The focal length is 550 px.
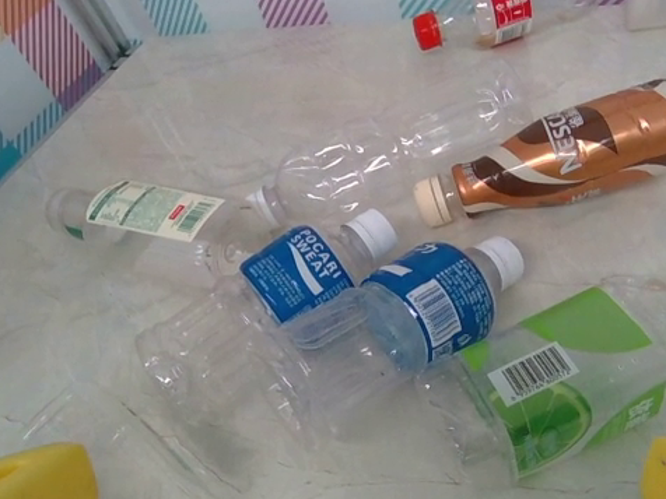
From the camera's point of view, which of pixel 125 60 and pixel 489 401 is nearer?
pixel 489 401

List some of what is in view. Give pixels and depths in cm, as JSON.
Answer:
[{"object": "green label", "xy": [574, 379], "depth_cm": 22.0}]

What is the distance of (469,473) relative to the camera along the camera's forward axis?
0.872 ft

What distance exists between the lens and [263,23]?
2.201ft

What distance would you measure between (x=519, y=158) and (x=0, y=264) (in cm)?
44.5

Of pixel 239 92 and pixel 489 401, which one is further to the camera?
pixel 239 92

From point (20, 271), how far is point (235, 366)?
266 mm

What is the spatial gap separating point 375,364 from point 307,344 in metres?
0.033

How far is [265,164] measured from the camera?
48.0 cm

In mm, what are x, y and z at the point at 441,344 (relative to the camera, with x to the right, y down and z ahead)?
(53, 47, 266)

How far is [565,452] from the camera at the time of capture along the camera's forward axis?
23.5 cm

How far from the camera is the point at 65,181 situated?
1.833 ft

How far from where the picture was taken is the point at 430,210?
0.356m

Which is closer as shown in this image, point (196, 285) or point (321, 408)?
point (321, 408)

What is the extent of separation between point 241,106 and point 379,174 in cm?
24.2

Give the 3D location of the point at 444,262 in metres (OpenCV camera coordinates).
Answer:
(0.057, 0.007, 0.279)

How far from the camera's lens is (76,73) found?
760 millimetres

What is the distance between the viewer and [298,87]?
54.7 cm
